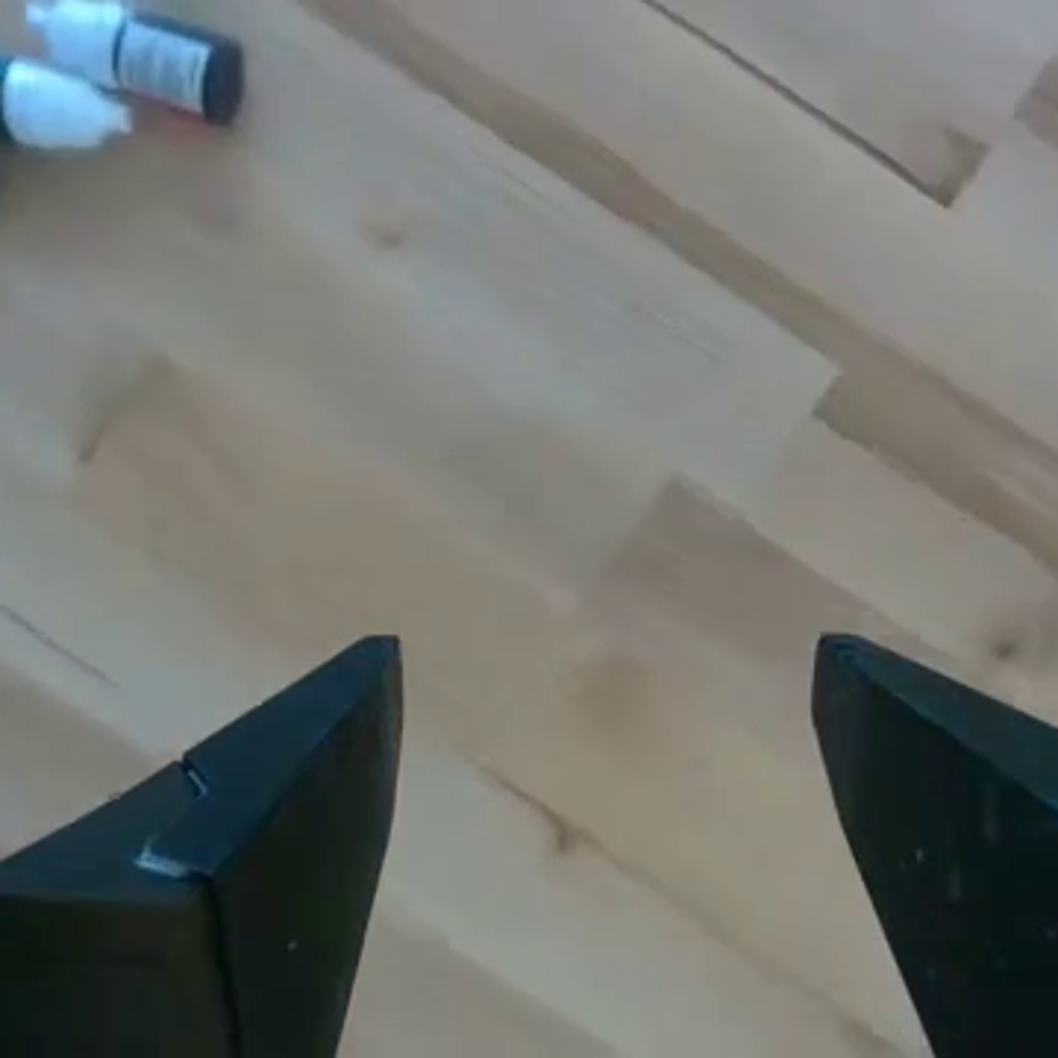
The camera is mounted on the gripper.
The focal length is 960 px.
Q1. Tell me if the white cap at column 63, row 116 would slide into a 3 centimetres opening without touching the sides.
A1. yes

